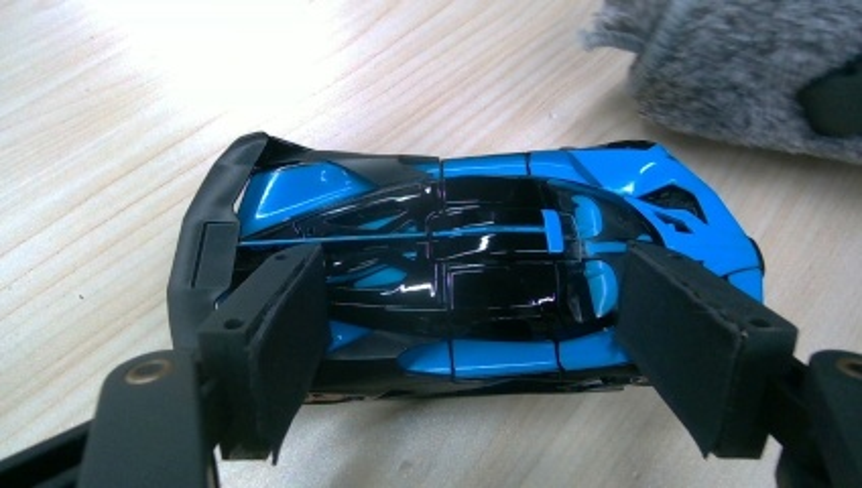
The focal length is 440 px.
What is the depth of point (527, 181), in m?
0.121
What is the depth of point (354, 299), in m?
0.095
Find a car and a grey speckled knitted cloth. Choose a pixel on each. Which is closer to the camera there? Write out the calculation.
Car: pixel (474, 242), depth ~ 9.7 cm
Grey speckled knitted cloth: pixel (730, 53), depth ~ 12.4 cm
Depths: 9.7 < 12.4
Closer: car
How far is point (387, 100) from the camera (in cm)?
17.2
